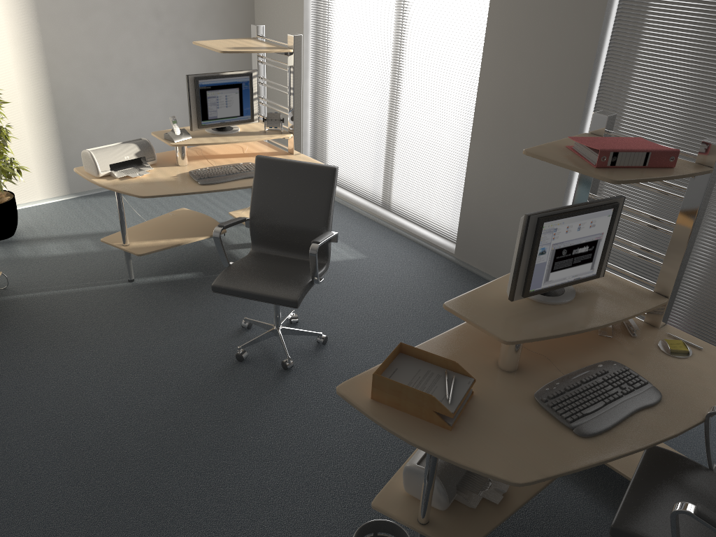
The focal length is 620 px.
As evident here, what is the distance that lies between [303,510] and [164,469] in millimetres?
679

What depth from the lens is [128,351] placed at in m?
3.59

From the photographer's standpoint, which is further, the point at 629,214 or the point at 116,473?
the point at 629,214

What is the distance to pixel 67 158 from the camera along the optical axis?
535 cm

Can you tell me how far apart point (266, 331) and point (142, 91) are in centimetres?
294

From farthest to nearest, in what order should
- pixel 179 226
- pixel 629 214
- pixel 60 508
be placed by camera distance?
pixel 179 226
pixel 629 214
pixel 60 508

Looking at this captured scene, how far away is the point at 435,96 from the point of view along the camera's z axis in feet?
15.0

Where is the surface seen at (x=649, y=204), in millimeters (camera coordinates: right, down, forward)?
(1675, -368, 3566)

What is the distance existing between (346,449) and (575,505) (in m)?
1.07

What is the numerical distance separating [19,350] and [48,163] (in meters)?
2.30

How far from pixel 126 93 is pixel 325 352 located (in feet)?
10.8

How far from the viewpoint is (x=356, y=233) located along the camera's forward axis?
5133mm

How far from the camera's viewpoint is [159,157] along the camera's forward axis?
436 centimetres

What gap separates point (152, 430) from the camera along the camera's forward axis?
3.05 m

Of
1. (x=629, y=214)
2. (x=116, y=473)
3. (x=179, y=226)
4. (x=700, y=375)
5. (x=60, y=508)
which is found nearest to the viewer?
(x=700, y=375)

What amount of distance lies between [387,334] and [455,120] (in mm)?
1696

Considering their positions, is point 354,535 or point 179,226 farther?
point 179,226

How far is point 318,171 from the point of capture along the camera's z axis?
3.45 meters

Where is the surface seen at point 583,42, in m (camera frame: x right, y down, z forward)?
(1.28, -1.29, 3.52)

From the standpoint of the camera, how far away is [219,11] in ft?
18.7

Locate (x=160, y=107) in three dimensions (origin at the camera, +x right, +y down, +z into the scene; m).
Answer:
(-1.82, -1.48, 5.71)

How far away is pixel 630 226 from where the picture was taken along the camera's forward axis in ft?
12.1

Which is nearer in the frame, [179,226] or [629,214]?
[629,214]
